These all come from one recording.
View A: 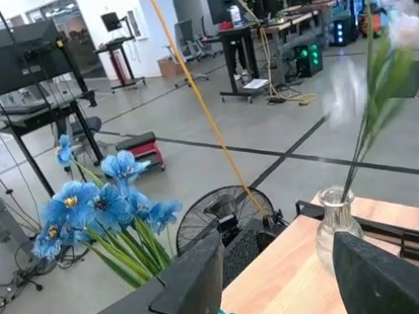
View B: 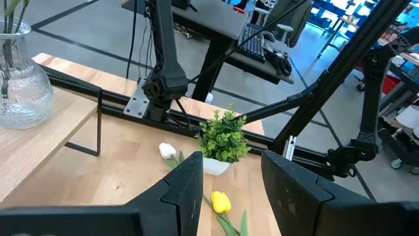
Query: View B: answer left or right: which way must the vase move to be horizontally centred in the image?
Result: Right
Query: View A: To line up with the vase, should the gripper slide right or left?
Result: Right
